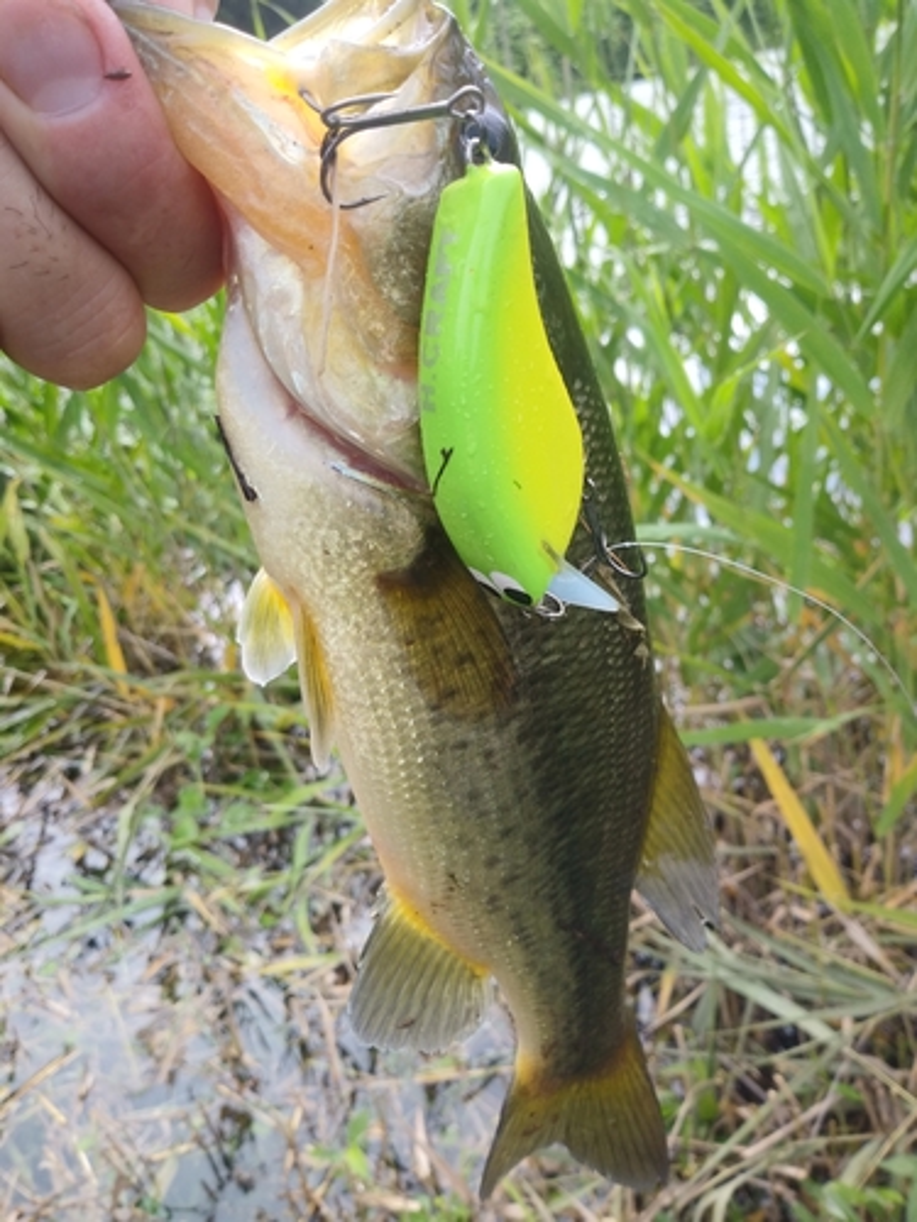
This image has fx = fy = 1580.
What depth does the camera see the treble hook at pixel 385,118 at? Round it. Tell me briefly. About 9 inches.
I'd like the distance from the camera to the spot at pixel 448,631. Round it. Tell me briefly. Roughly 11 inches.
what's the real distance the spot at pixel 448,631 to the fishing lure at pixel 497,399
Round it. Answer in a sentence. They're about 2 inches apart.
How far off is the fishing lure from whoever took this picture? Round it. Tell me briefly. 9 inches from the camera.
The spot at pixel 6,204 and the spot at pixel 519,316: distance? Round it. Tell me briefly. Somewhere around 3 inches.
